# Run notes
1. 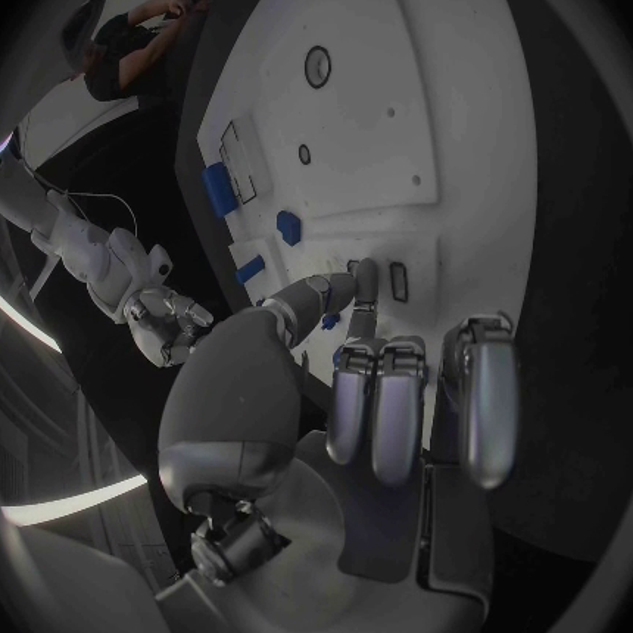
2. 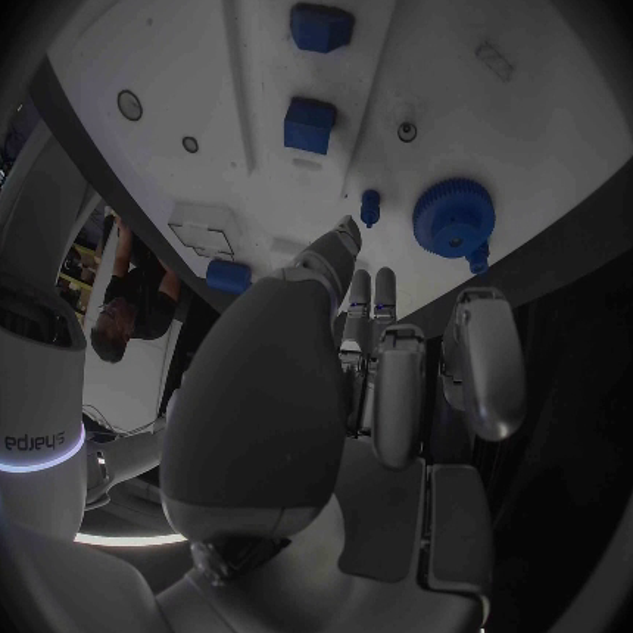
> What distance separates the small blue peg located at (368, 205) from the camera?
Roughly 129mm.
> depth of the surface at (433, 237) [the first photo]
The camera is 96mm from the surface at (433, 237).
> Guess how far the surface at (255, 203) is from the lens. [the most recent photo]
The camera is 159mm from the surface at (255, 203).
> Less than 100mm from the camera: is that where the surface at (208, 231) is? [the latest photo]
No
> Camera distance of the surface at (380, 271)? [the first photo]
132mm or so.
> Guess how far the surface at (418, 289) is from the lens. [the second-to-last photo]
Depth: 116mm.
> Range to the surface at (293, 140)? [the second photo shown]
Around 80mm.
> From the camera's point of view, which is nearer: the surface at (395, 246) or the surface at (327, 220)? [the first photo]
I'd say the surface at (395, 246).
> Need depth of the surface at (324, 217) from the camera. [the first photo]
Approximately 156mm.
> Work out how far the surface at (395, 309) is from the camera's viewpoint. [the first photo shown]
It's about 139mm away.
